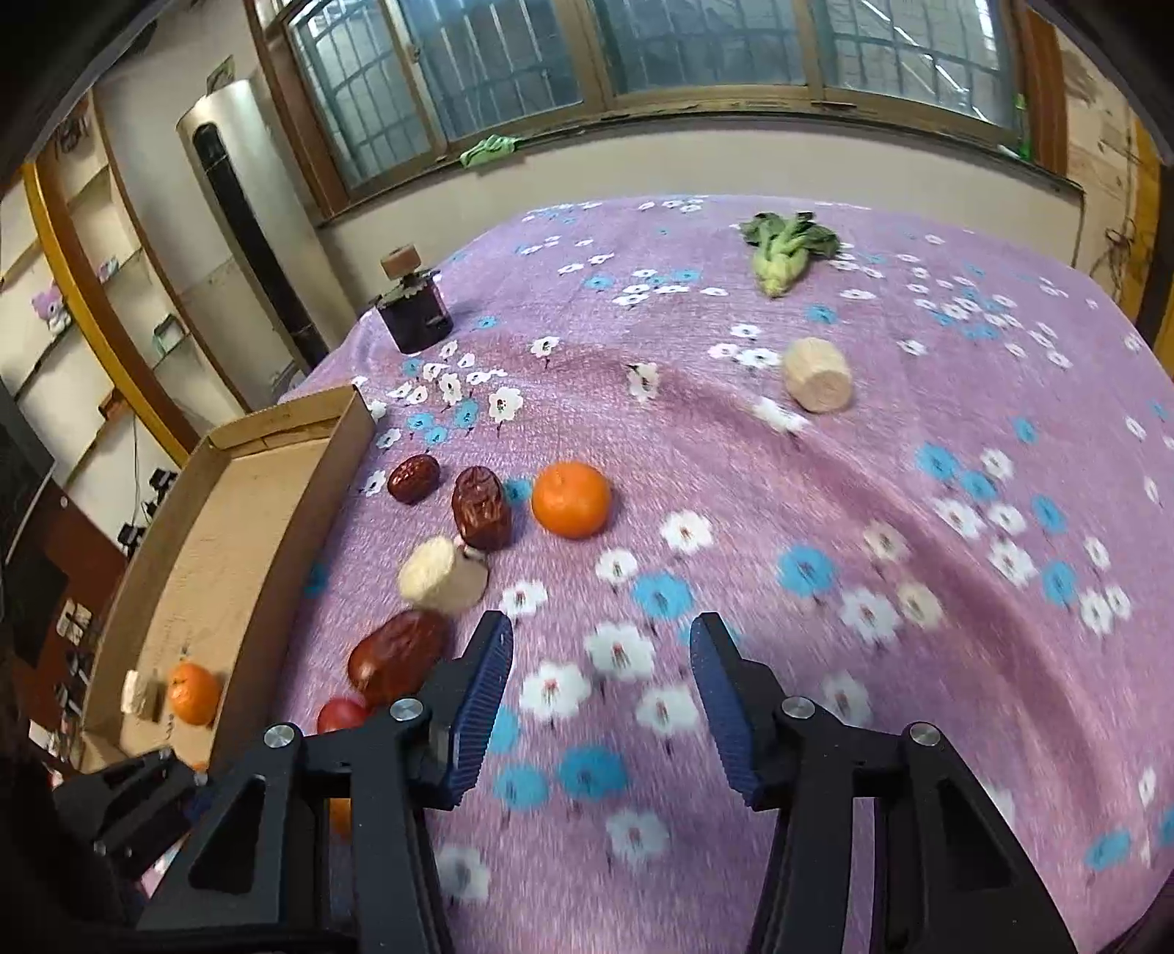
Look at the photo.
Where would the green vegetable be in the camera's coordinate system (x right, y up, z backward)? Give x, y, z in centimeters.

(15.6, 21.5, -30.2)

